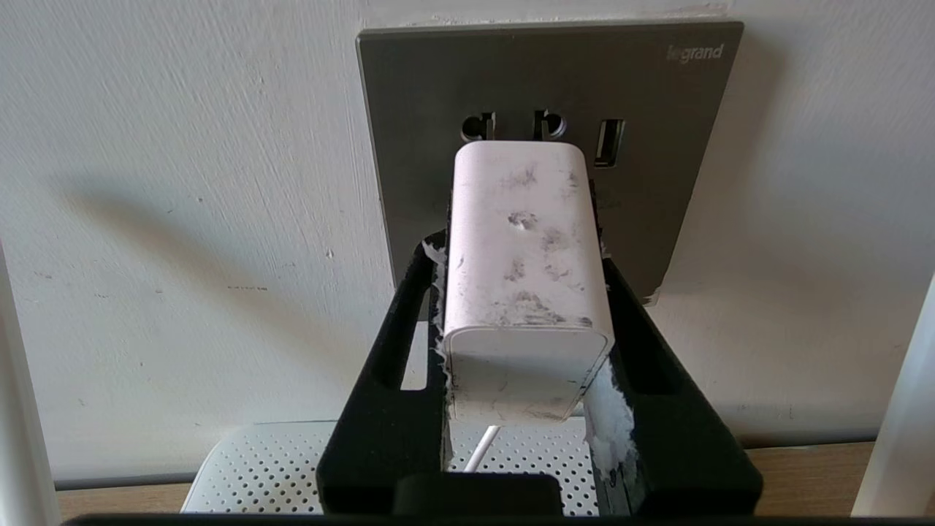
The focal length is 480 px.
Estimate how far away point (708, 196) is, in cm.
14.1
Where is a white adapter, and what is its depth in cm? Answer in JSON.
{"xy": [527, 311], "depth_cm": 8.4}
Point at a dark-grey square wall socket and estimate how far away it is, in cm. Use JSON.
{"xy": [608, 88], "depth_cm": 11.2}
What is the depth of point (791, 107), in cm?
12.5
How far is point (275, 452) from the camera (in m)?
0.195
